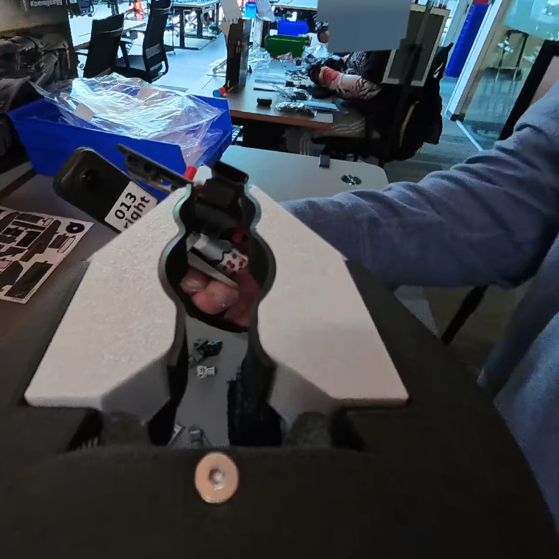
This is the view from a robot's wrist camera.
farther of point (301,70) and point (47,252) - Point (301,70)
camera-to-point (557,219) distance - 33 cm
point (232,434) range from camera - 29 cm
point (53,310) depth (from camera) - 7 cm
point (441,401) vs point (317,228) nearer - Point (441,401)
true distance point (53,310) to point (317,228) - 25 cm
